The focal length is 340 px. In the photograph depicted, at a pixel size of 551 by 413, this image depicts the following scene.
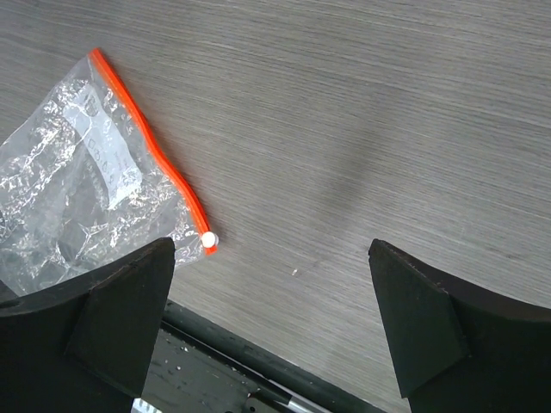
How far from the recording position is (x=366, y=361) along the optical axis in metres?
0.32

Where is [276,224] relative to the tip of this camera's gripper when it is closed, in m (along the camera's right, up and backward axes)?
(0.003, -0.001, -0.183)

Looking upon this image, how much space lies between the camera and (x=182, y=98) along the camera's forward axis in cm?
34.7

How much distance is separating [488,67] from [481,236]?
13.2 cm

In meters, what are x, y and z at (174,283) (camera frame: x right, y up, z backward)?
(-0.117, -0.088, -0.384)

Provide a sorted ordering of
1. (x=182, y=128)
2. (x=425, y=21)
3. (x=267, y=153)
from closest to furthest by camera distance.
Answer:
1. (x=425, y=21)
2. (x=267, y=153)
3. (x=182, y=128)

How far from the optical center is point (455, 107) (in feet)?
0.88

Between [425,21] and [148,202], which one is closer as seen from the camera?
[425,21]

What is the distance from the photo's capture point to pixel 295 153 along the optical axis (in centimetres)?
31.6

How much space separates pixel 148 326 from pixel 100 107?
34.4 cm

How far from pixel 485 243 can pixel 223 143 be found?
0.828ft

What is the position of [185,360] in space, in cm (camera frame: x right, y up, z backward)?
(-10.7, -18.2, -39.4)

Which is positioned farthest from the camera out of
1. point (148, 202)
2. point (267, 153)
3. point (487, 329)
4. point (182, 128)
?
point (148, 202)

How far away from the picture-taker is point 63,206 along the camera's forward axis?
1.393 feet

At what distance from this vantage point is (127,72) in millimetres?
365

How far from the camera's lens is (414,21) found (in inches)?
10.55

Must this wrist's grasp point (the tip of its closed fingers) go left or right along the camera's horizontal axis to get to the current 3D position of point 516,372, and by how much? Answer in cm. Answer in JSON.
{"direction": "right", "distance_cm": 4.7}

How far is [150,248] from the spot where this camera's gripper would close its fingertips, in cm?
5.0

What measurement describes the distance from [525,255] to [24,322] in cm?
31.8

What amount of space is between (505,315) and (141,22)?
0.40m

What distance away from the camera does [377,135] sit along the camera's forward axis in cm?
28.9

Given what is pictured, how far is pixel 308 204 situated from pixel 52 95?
340 mm

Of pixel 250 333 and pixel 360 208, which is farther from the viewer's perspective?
pixel 250 333

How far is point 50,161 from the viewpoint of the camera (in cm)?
42.2

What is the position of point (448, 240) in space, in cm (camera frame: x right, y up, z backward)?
(14.4, -2.9, -28.2)

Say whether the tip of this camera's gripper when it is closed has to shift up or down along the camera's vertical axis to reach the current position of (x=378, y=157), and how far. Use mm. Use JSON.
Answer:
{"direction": "up", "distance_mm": 60}

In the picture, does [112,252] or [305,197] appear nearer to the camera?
[305,197]
